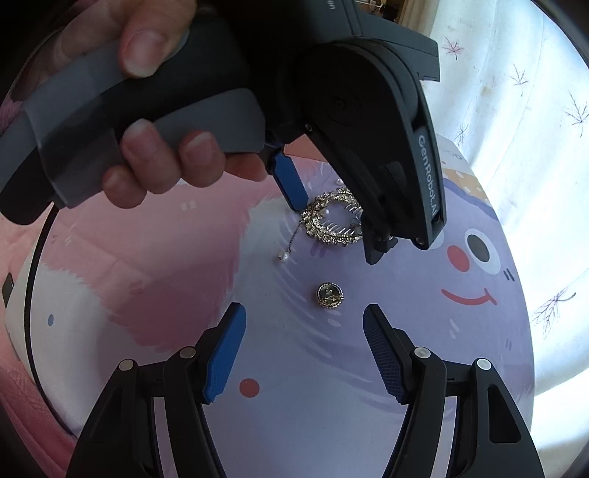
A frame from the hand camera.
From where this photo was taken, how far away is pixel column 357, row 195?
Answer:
approximately 10.4 cm
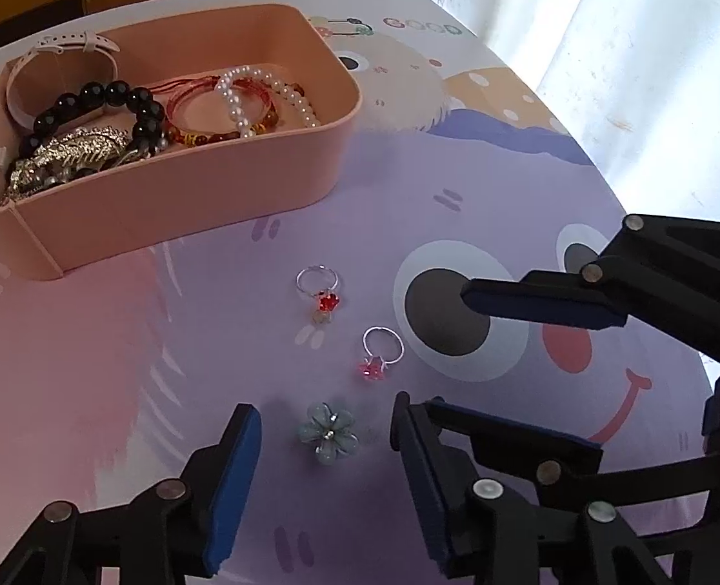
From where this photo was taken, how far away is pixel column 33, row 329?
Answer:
approximately 12.3 cm
